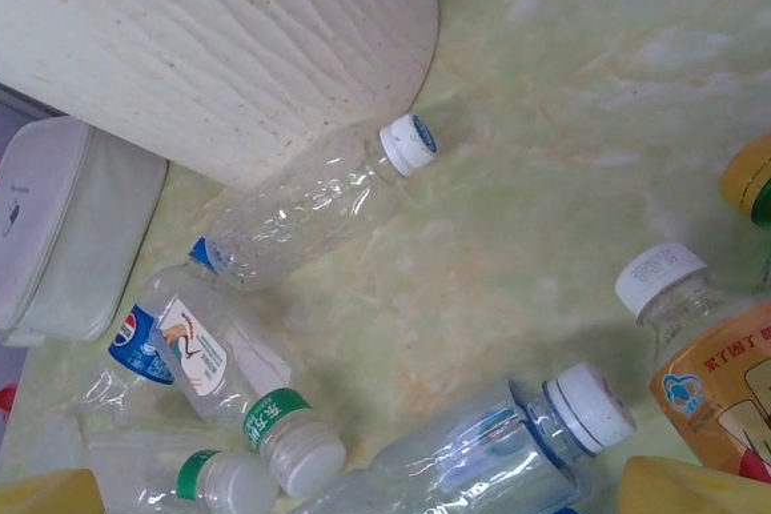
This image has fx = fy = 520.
What distance is the white cap located at [589, 406] from the camera at in meters?
~0.189 metres.

Point to the flat white rounded-square box, then give the depth in meters.
[52, 232], 0.475 metres

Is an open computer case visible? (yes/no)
No.

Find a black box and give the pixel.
I don't see the black box anywhere in the frame.

